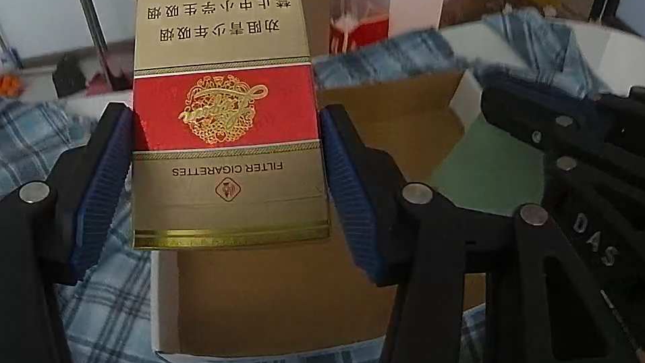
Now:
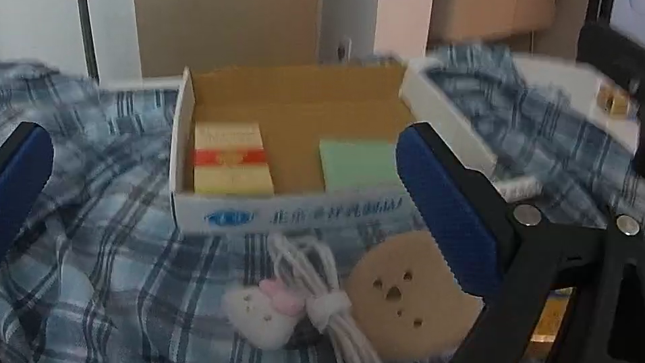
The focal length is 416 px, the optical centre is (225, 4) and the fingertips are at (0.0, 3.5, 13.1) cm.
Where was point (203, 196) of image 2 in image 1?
[193, 359]
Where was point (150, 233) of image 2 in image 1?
[140, 359]
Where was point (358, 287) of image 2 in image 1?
out of view
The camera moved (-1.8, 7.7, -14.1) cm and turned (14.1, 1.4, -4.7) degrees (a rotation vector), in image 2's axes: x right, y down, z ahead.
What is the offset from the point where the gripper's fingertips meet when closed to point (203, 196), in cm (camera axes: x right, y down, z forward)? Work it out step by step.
Match in image 1: (193, 359)
Lens distortion: too large to triangulate
Depth by eye ≈ 24.3 cm
Right of the camera ≈ -1.4 cm
Down from the camera ≈ 12.1 cm
From the fingertips = (right, down, depth) - fingertips = (-1.4, 12.1, 24.3) - (0.0, 3.5, 13.1) = (-1.4, 8.6, 11.2) cm
Is that point where the fingertips would close? no
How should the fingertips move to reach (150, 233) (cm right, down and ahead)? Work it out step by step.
Match in image 1: (140, 359)
Lens distortion: too large to triangulate
Depth by eye ≈ 25.5 cm
Right of the camera ≈ -5.3 cm
Down from the camera ≈ 16.0 cm
From the fingertips = (right, down, depth) - fingertips = (-5.3, 16.0, 25.5) - (0.0, 3.5, 13.1) = (-5.3, 12.5, 12.4) cm
Is that point where the fingertips would close? no
